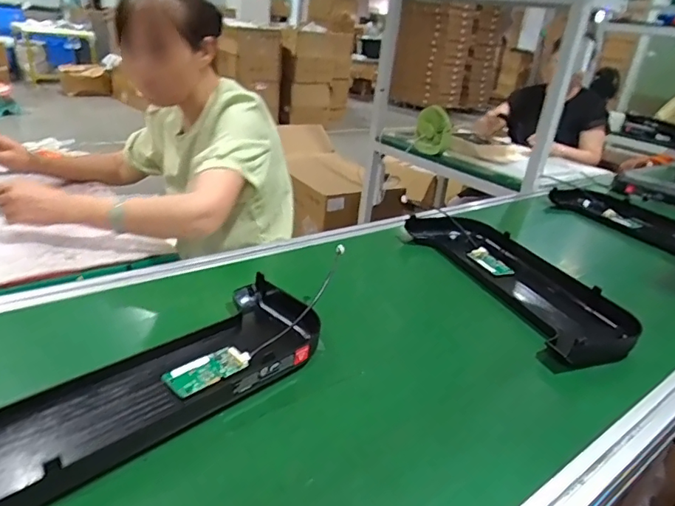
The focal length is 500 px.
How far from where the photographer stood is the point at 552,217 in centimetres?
145.9

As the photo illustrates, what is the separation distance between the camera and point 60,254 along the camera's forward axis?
2.730ft

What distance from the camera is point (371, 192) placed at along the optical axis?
229.9 centimetres

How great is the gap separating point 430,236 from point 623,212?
669 mm

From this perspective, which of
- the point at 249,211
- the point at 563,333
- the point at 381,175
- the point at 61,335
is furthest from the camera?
the point at 381,175

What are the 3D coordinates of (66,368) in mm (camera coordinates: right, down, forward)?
(-406, 173, 747)

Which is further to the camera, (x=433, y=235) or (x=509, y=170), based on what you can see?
(x=509, y=170)

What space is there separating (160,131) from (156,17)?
0.332 m

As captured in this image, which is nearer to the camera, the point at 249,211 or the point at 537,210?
the point at 249,211

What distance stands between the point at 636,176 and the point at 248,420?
169.2cm

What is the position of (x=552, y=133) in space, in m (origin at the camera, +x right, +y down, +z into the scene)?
(0.656, -0.367, 1.527)

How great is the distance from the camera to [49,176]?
1.096m

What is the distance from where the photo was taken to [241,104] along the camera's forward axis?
3.277 ft

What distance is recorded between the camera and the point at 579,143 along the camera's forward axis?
7.175ft

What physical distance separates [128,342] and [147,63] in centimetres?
52.8

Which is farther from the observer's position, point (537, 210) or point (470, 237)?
point (537, 210)

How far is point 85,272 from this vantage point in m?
0.817

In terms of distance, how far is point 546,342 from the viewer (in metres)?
0.751

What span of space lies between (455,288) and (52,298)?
2.390 ft

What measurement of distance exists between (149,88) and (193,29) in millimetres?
145

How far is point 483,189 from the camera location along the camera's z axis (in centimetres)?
177.7

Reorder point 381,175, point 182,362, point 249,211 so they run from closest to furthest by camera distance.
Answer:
point 182,362 → point 249,211 → point 381,175

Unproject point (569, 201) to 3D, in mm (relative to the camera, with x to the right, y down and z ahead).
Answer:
(655, -145, 1412)
